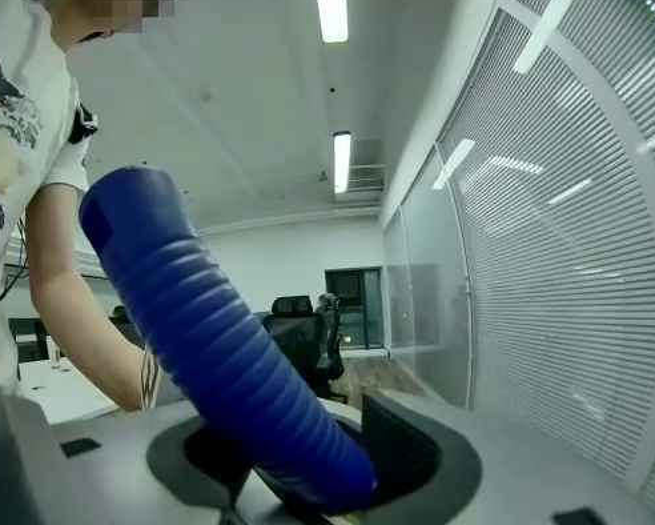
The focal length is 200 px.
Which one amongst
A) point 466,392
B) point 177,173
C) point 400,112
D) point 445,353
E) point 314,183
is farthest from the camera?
point 314,183

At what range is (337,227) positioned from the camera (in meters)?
4.306

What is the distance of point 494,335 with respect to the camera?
1.057 meters

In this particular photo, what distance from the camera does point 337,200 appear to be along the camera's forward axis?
13.393 feet

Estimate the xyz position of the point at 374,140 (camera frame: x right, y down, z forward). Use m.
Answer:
(0.814, -2.078, 3.196)

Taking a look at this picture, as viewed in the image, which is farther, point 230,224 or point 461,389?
point 230,224

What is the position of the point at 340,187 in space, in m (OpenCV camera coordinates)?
(0.205, -1.185, 3.116)

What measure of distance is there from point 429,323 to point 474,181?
4.953ft

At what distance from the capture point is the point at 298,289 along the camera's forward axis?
4.120 metres

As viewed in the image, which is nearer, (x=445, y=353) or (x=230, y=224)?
(x=445, y=353)

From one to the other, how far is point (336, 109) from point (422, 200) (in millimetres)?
1772

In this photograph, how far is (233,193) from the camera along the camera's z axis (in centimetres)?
389.2

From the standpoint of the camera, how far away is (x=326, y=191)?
13.832 feet

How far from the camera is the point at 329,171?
3.061m

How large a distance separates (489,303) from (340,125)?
301.8cm

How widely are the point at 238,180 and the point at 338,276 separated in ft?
9.205

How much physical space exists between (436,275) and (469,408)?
1.253 meters

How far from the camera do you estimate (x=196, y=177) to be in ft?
10.377

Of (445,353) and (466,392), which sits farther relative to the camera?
(445,353)

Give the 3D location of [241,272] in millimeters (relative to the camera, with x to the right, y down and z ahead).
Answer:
(-1886, 191, 4168)

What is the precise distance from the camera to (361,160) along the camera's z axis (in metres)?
3.612

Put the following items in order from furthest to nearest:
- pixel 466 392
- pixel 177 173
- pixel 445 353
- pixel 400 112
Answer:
pixel 177 173 → pixel 400 112 → pixel 445 353 → pixel 466 392

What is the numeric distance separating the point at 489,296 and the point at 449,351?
74.6 cm
